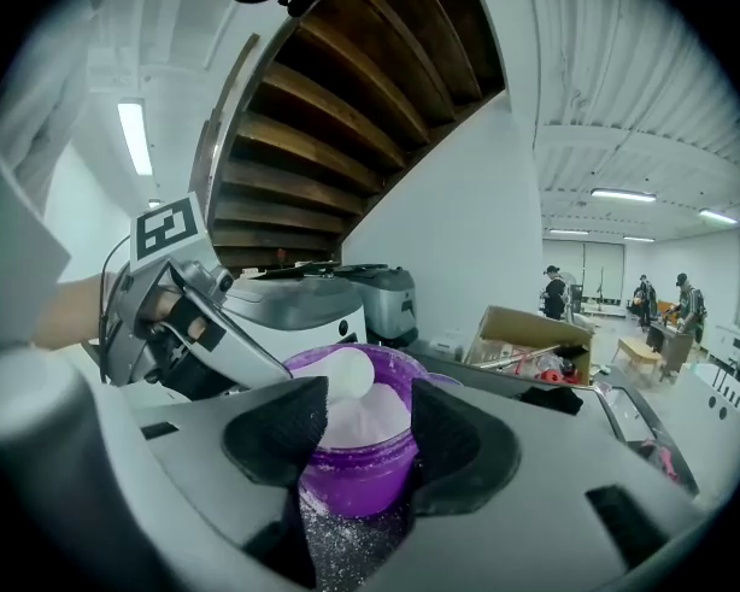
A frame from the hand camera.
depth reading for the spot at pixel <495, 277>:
1143 millimeters
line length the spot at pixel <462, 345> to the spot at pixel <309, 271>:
941 millimeters
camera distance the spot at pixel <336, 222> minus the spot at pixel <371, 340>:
571 millimeters
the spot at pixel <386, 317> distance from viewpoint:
1083 millimeters
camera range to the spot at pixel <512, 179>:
935 millimeters
